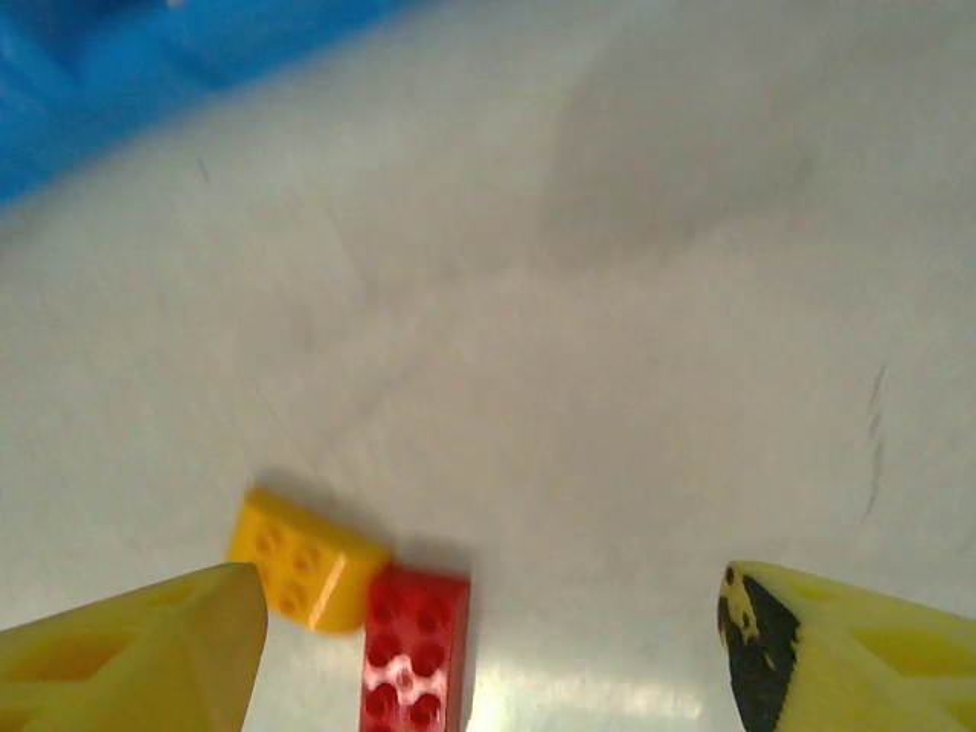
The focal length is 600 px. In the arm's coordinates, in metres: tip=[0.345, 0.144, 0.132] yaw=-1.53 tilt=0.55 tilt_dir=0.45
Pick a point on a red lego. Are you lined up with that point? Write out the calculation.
Red lego: pixel (415, 609)
Spot straight below the gripper: (569, 483)
Offset right in the picture ≈ -0.052 m
Offset up in the picture ≈ -0.042 m
Picture right, in the arm's axes = (cos(yaw), sin(yaw)) = (cos(-1.53), sin(-1.53)) = (0.041, -0.999)
Picture up, in the arm's axes = (-sin(yaw), cos(yaw)) = (0.999, 0.041)
Move = offset right · picture right + offset up · picture up = -0.052 · (0.041, -0.999) + (-0.042) · (0.999, 0.041) = (-0.044, 0.050) m
New position = tip + move = (0.345, 0.144) + (-0.044, 0.050) = (0.301, 0.194) m
Distance to move = √((-0.044)² + 0.050²) = 0.067 m
Lined up (within 0.02 m)? 0.067 ≥ 0.02, so no
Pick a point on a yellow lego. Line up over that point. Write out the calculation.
Yellow lego: pixel (316, 565)
Spot straight below the gripper: (569, 483)
Offset right in the picture ≈ -0.089 m
Offset up in the picture ≈ -0.029 m
Picture right, in the arm's axes = (cos(yaw), sin(yaw)) = (cos(-1.53), sin(-1.53)) = (0.041, -0.999)
Picture up, in the arm's axes = (-sin(yaw), cos(yaw)) = (0.999, 0.041)
Move = offset right · picture right + offset up · picture up = -0.089 · (0.041, -0.999) + (-0.029) · (0.999, 0.041) = (-0.033, 0.088) m
New position = tip + move = (0.345, 0.144) + (-0.033, 0.088) = (0.312, 0.232) m
Distance to move = √((-0.033)² + 0.088²) = 0.094 m
Lined up before moving (within 0.02 m)? 0.094 ≥ 0.02, so no
